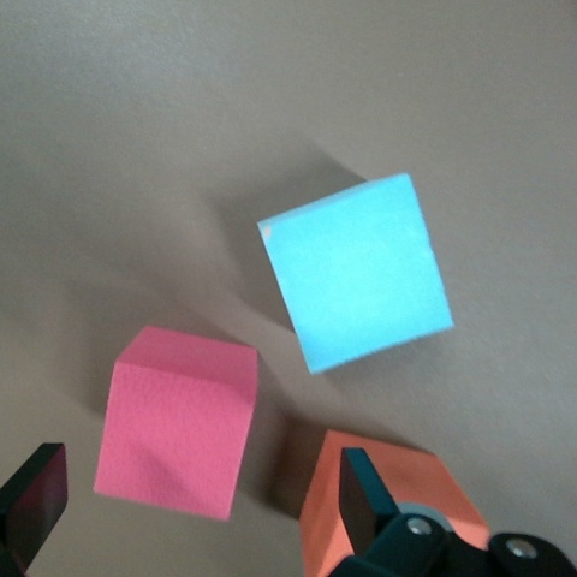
Should a rope on the orange block at (415, 475) be pulled rightwards to centre it in the frame?
No
Which side of the image is free of the orange block at (415, 475), left or right?
Left
